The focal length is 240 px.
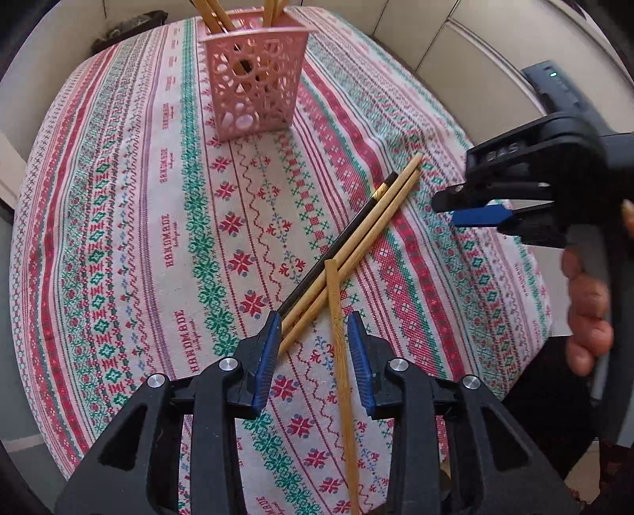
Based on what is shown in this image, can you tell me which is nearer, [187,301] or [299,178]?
[187,301]

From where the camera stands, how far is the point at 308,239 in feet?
0.546

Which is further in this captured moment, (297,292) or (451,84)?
(451,84)

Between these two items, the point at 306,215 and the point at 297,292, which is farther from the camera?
the point at 306,215

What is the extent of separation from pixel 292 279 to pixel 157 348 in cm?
10.1

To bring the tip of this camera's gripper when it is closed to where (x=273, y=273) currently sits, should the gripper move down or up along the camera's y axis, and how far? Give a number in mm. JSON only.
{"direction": "up", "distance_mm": 26}

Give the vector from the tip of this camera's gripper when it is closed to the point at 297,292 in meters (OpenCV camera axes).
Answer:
(-0.012, -0.014, 0.020)

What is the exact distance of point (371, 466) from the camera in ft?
0.403

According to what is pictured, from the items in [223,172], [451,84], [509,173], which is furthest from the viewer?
[451,84]

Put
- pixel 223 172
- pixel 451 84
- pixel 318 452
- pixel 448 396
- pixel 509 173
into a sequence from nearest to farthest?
1. pixel 448 396
2. pixel 509 173
3. pixel 318 452
4. pixel 223 172
5. pixel 451 84

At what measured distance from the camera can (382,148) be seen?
0.204 m

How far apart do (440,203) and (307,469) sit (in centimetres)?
20.5

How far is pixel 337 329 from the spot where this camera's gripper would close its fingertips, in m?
0.024

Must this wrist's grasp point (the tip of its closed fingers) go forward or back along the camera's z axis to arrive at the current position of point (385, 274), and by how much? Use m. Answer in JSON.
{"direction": "forward", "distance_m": 0.038}

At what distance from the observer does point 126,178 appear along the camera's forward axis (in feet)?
0.494

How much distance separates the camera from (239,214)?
161 millimetres

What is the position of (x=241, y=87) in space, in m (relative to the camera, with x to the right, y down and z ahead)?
(-0.055, -0.125, 0.139)

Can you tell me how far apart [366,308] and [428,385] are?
0.306 feet

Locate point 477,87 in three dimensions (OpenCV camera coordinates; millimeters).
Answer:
(531, -573, 524)

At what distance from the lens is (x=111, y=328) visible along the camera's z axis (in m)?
0.118

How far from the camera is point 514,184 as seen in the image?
0.291 ft

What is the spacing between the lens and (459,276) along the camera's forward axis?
18.2 centimetres

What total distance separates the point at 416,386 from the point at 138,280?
168 mm

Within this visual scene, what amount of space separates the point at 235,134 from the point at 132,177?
97 millimetres

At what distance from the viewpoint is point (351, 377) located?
143 mm

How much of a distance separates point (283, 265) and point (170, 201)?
0.322 feet

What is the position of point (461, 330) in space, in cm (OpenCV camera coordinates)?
(11.7, 5.7, 16.8)
